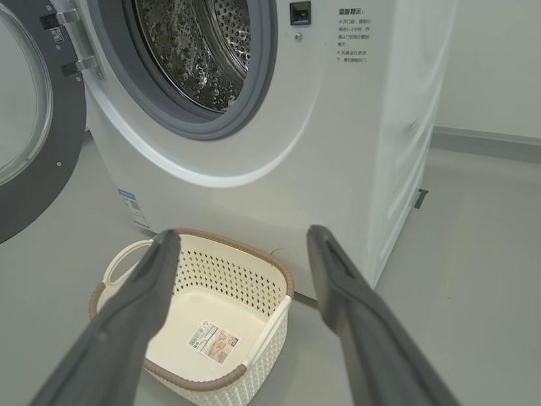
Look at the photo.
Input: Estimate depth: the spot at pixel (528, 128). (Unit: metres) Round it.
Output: 0.78 m or so.
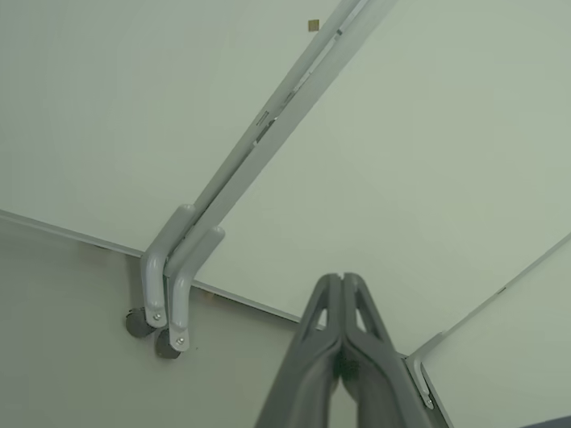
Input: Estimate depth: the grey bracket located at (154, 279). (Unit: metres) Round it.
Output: 0.82 m or so.
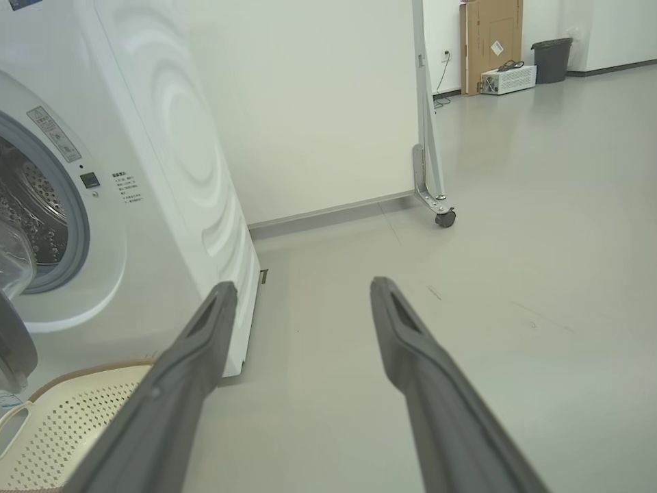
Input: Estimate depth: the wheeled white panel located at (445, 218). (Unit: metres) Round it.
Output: 1.04 m or so.
